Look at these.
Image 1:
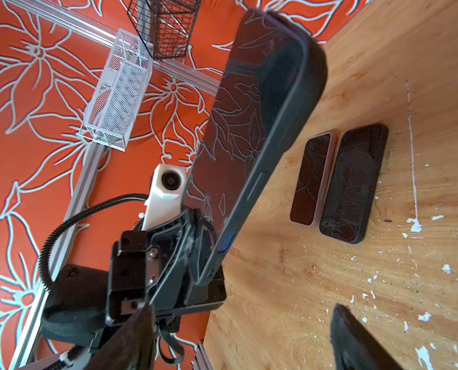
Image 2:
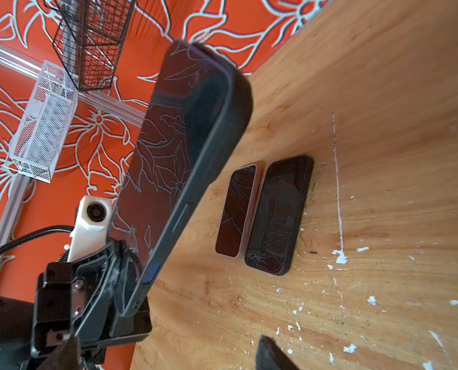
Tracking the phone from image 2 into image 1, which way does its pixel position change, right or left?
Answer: right
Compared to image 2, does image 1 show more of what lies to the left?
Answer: yes
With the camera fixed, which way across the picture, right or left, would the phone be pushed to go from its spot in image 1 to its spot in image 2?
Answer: left
